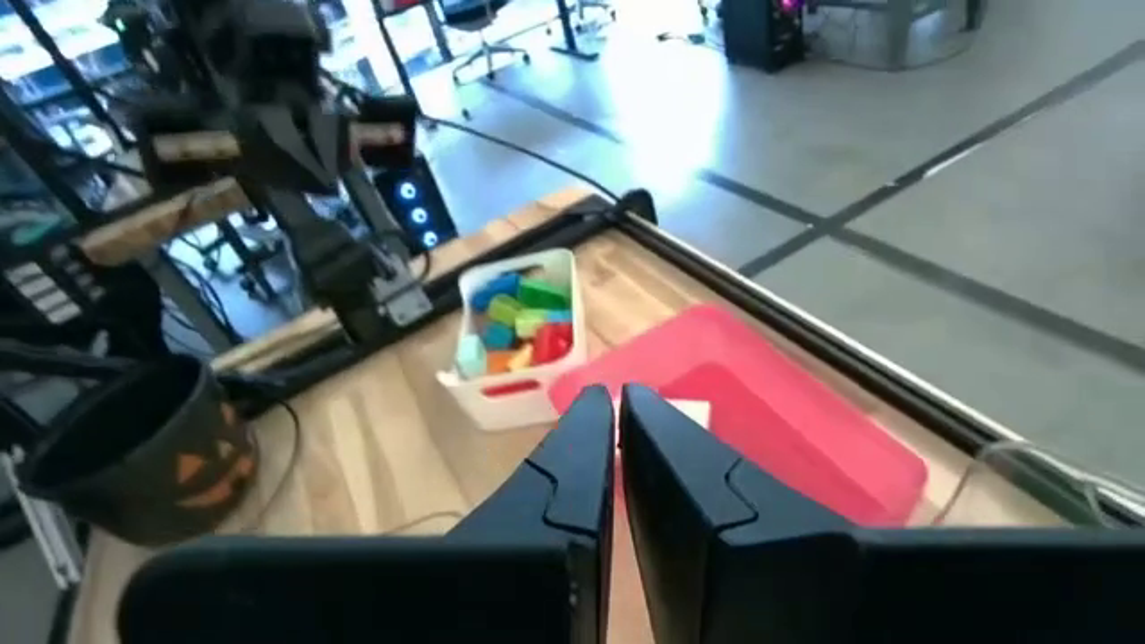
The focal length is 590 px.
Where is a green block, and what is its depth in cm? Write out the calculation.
Position in the image: (539, 294)
Edges: (519, 294), (568, 294)
Size in the image = 568 - 519 = 49 px
True size ~ 5.6 cm
Distance = focal length * true size / size in the image = 590 * 5.6 / 49 = 67.4 cm
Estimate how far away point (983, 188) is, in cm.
205.0
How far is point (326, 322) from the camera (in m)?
0.838
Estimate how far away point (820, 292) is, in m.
1.857
